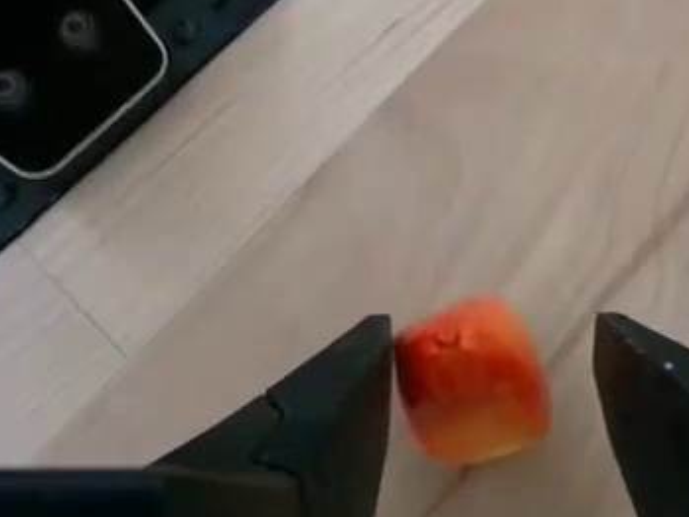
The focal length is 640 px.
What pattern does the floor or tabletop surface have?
Pale wood grain

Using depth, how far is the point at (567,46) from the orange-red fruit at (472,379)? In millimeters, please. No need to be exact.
roughly 93 mm

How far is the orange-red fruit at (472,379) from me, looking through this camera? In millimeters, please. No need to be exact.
roughly 96 mm

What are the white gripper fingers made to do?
The fingers are black, not white; they grip things.

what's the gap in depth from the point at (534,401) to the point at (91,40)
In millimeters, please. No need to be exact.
roughly 37 mm

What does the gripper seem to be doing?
It seems to be picking up or setting down a small rounded object.

